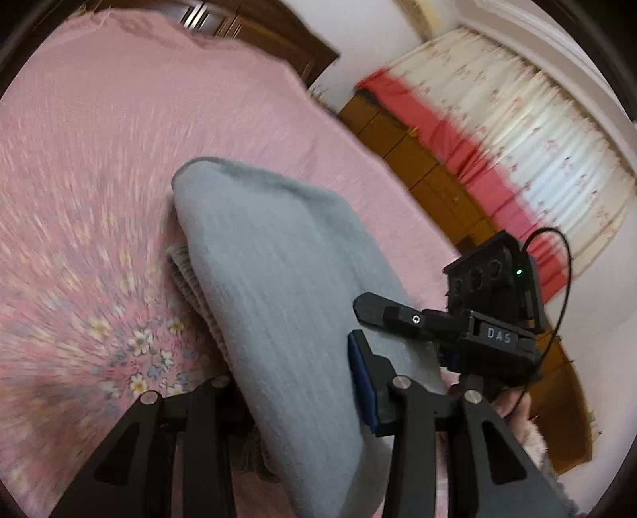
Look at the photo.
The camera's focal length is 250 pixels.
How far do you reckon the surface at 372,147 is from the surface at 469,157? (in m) 0.89 m
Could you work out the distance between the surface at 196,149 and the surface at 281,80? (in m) 1.33 m
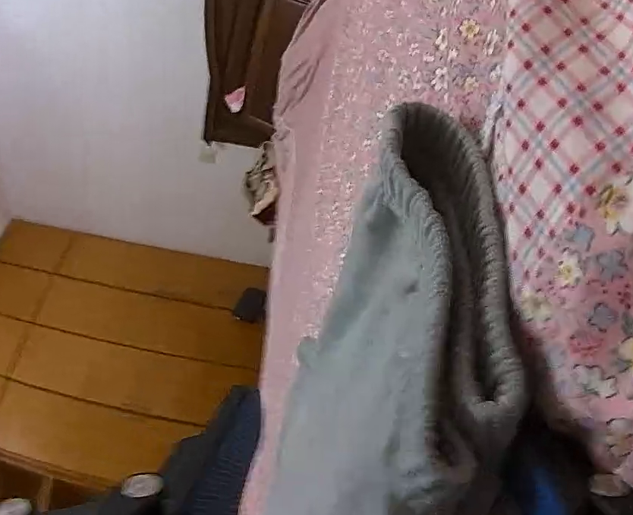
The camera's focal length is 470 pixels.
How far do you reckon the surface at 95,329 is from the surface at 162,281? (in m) 0.59 m
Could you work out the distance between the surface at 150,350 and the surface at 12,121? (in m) 1.79 m
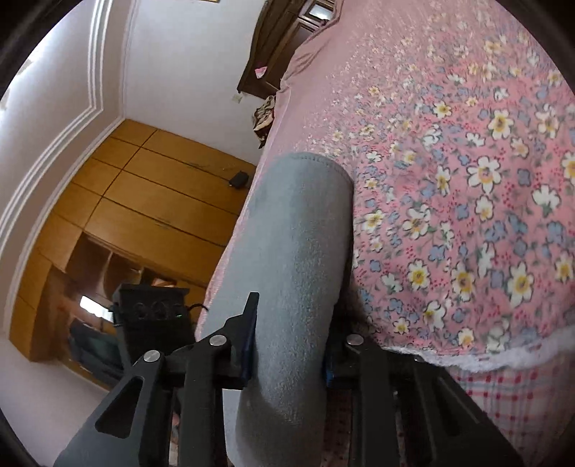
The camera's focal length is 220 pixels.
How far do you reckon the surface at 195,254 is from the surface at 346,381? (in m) 2.30 m
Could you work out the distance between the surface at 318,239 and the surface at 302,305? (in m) 0.03 m
